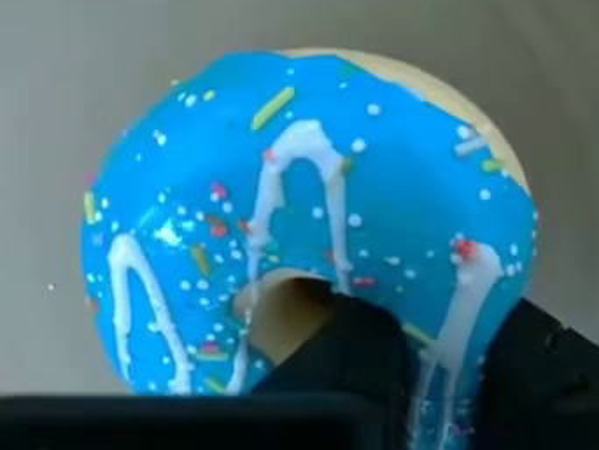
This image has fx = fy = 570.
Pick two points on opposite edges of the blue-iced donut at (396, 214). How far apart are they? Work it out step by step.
True size ≈ 6.4 cm
Edge pixels: (99, 173), (502, 320)
Apparent size = sqrt((502 - 99)^2 + (320 - 173)^2) = 429 px
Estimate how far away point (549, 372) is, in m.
0.062
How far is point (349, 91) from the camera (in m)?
0.076
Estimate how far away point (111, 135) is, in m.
0.103
